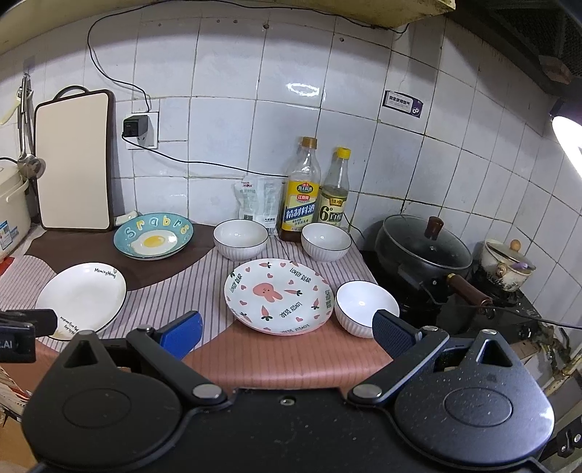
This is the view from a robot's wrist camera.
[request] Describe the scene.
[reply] A kitchen counter against a white tiled wall holds several plates, white bowls and two bottles. A cutting board leans on the wall at the left, and covered cookware sits on the right. Dark gripper parts with blue pieces reach in from the bottom.
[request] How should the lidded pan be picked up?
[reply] Hold it by its long handle and keep it level so the lid doesn't slide off.
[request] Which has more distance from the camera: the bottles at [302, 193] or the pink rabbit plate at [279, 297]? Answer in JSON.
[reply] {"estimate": "bottles"}
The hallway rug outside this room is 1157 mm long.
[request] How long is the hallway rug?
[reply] The hallway rug is 1157 mm long.
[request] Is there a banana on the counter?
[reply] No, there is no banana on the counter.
